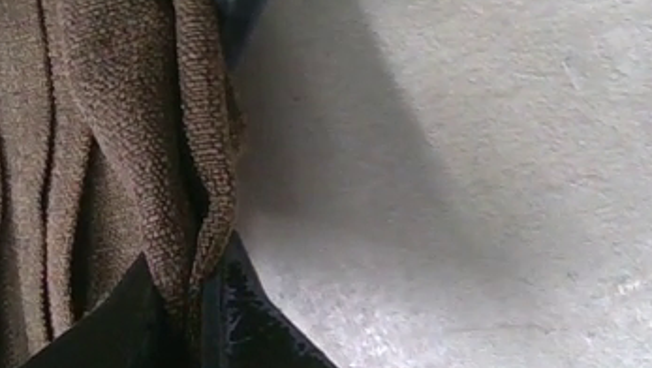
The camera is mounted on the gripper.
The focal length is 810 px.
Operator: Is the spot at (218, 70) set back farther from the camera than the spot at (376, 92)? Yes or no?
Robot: no
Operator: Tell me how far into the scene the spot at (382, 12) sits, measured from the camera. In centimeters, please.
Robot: 14.5
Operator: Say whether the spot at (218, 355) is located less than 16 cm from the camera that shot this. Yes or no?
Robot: yes
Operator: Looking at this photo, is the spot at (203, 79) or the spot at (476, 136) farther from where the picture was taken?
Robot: spot at (476, 136)
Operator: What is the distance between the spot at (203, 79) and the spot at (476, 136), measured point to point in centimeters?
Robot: 5.2
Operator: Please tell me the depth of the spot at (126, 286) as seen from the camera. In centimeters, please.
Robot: 12.5
